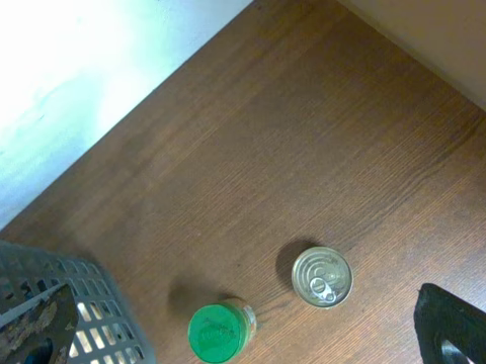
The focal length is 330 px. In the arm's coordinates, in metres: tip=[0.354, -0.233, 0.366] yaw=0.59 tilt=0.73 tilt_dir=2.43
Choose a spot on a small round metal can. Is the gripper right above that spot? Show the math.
Small round metal can: at (322, 273)
Where the gripper would land: (311, 277)
Offset right in the image ≈ 0.015 m
Offset up in the image ≈ 0.006 m
Image right, in the arm's axes = (cos(yaw), sin(yaw)) = (cos(0.59), sin(0.59)) = (0.831, 0.556)
Image up, in the arm's axes = (-sin(yaw), cos(yaw)) = (-0.556, 0.831)
Move = offset right × image right + offset up × image up = 0.015 × (0.831, 0.556) + 0.006 × (-0.556, 0.831) = (0.009, 0.013) m
Goal = tip + move = (0.354, -0.233) + (0.009, 0.013) = (0.363, -0.220) m
Length of the move = √(0.009² + 0.013²) = 0.016 m
Lined up (within 0.02 m)? 0.016 < 0.02, so yes
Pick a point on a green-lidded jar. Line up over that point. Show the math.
Green-lidded jar: at (223, 325)
Where the gripper would land: (311, 277)
Offset right in the image ≈ -0.100 m
Offset up in the image ≈ -0.052 m
Image right, in the arm's axes = (cos(yaw), sin(yaw)) = (cos(0.59), sin(0.59)) = (0.831, 0.556)
Image up, in the arm's axes = (-sin(yaw), cos(yaw)) = (-0.556, 0.831)
Move = offset right × image right + offset up × image up = -0.100 × (0.831, 0.556) + (-0.052) × (-0.556, 0.831) = (-0.054, -0.099) m
Goal = tip + move = (0.354, -0.233) + (-0.054, -0.099) = (0.300, -0.332) m
Length of the move = √((-0.054)² + (-0.099)²) = 0.113 m
Lined up to begin with (within 0.02 m)? 0.113 ≥ 0.02, so no
